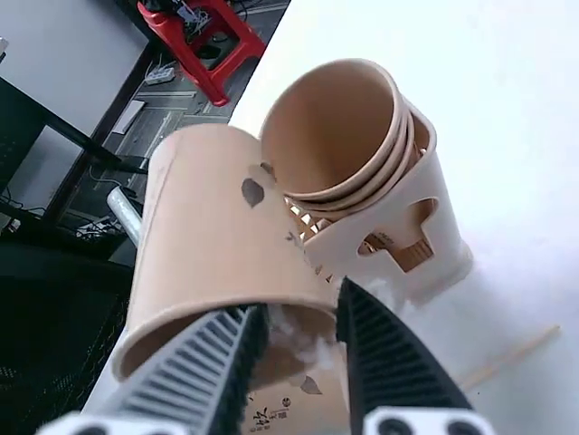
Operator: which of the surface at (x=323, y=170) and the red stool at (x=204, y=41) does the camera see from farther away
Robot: the red stool at (x=204, y=41)
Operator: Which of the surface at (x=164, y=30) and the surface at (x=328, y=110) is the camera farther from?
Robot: the surface at (x=164, y=30)
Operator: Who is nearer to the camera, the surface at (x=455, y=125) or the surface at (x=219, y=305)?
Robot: the surface at (x=219, y=305)
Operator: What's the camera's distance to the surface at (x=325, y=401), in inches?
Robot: 10.4 in
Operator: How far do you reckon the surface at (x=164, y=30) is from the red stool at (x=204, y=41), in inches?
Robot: 16.2 in
